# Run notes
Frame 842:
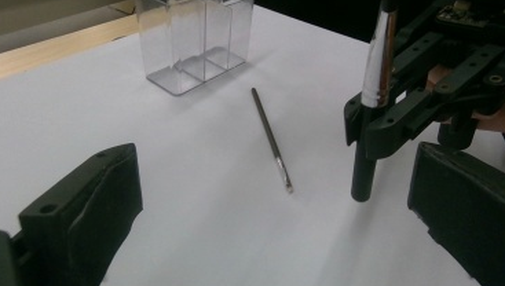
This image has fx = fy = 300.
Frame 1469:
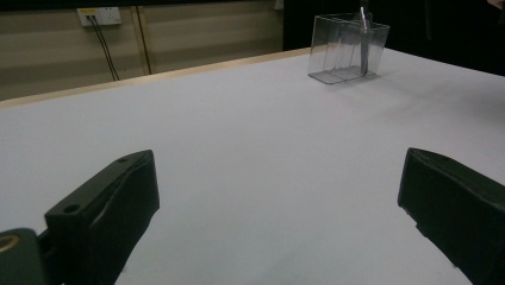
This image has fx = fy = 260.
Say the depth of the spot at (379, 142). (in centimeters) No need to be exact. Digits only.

30

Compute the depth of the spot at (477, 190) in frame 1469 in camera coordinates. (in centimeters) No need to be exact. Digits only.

6

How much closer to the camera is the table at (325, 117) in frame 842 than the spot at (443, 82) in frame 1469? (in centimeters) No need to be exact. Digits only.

13

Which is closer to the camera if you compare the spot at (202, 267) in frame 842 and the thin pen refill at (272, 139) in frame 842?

spot at (202, 267) in frame 842

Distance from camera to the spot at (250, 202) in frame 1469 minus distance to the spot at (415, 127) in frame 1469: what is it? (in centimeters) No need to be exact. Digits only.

-11

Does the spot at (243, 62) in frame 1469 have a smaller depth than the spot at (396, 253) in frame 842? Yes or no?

No

